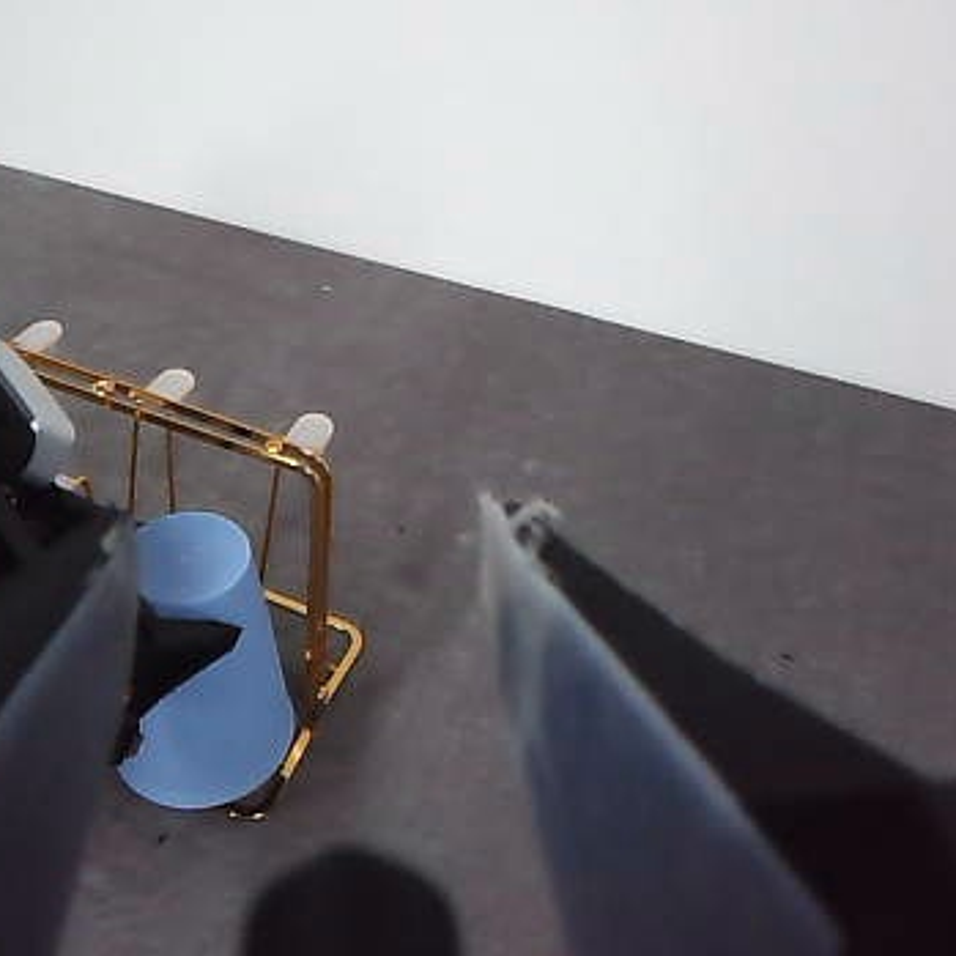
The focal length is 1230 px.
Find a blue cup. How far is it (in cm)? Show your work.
Location: (217, 738)
Endpoints: (204, 806), (224, 519)
Apparent size = √((224 - 204)² + (806 - 519)²) = 288 px
Physical size ≈ 12.6 cm
Distance from the camera = focal length × physical size / apparent size = 1230 × 12.6 / 288 = 53.8 cm
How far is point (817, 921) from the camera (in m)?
0.07
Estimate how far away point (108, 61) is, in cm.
98.9
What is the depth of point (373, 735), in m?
0.62
